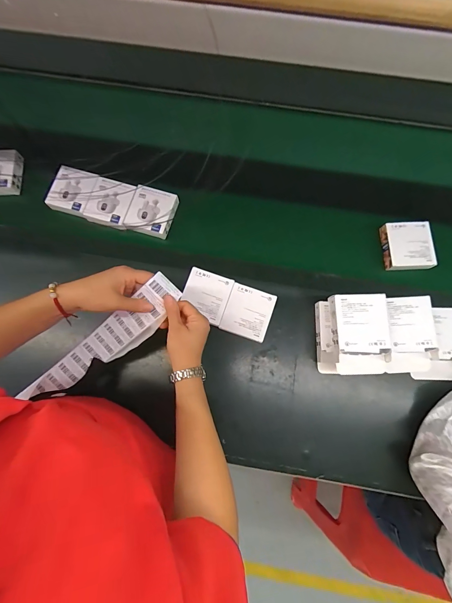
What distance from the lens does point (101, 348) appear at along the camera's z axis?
499 mm

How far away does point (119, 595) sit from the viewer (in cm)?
15.7

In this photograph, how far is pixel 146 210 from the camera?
0.609 metres

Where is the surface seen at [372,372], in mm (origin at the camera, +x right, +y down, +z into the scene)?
(261, 126, 512)

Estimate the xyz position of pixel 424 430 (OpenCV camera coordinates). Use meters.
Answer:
(0.354, 0.230, 0.511)

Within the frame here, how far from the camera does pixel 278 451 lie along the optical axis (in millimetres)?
527

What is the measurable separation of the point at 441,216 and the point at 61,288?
76.6cm

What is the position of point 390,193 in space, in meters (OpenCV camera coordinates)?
(0.375, -0.246, 0.652)

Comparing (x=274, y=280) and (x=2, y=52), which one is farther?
(x=2, y=52)

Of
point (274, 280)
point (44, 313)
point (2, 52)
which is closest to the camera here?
point (44, 313)

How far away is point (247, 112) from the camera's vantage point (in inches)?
29.56

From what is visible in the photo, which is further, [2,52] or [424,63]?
[2,52]

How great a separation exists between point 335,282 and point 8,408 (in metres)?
0.543

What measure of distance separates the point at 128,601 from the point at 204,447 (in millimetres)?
217

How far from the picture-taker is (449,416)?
496 mm

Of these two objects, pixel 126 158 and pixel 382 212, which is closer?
pixel 382 212

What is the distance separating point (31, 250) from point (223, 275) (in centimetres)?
42.8

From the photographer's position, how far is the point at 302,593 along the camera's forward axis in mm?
1377

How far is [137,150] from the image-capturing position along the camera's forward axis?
72.4cm

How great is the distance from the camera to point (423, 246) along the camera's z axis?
1.937 ft

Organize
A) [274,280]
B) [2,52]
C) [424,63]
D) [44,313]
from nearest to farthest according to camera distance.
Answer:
[424,63]
[44,313]
[274,280]
[2,52]

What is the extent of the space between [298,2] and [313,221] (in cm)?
56.5

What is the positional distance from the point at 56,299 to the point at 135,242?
0.877 feet
